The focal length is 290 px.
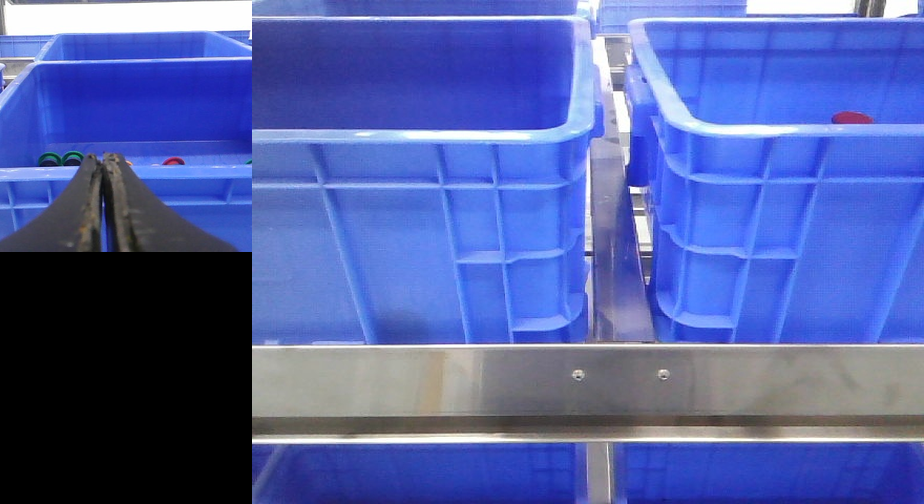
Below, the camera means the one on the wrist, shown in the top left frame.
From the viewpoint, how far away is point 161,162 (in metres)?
0.506

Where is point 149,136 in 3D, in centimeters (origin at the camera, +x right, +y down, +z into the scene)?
(4.3, 2.0, 55.6)

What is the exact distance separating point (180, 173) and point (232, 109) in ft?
1.209

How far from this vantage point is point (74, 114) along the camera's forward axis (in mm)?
522

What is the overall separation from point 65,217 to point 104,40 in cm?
76.8

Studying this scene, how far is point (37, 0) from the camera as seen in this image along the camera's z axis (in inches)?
78.30

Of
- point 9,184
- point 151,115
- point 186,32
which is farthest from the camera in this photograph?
point 186,32

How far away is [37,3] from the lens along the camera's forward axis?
6.540 feet

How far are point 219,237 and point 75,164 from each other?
248 millimetres

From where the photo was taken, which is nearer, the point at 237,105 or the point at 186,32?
the point at 237,105

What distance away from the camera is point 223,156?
20.82 inches

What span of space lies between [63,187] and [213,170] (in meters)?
0.111

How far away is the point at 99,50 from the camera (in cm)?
80.1

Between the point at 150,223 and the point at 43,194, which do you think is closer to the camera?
the point at 150,223

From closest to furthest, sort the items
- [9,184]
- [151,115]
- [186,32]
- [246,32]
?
[9,184]
[151,115]
[186,32]
[246,32]

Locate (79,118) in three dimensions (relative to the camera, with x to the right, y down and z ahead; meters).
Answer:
(-0.085, -0.014, 0.527)

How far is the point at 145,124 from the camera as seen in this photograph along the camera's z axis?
54.4cm

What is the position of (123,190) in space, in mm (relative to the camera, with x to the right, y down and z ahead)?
(-1, 19, 86)

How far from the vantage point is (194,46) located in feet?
2.675

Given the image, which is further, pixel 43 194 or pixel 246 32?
pixel 246 32

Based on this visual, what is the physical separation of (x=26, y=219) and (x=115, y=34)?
2.136ft

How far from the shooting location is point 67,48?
789mm

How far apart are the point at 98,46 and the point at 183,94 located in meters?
0.367
